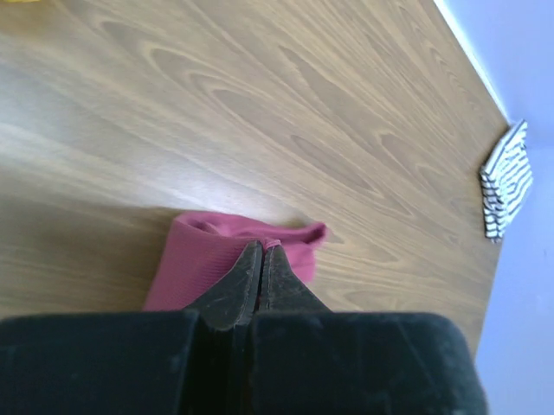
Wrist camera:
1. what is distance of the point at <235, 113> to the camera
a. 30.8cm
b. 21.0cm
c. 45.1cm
a
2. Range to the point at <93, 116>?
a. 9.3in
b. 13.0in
a
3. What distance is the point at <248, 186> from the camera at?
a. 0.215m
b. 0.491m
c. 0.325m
c
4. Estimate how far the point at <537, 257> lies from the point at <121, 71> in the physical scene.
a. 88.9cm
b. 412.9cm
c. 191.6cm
a
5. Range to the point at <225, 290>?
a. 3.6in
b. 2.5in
a
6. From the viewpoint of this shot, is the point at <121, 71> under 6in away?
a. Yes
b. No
b
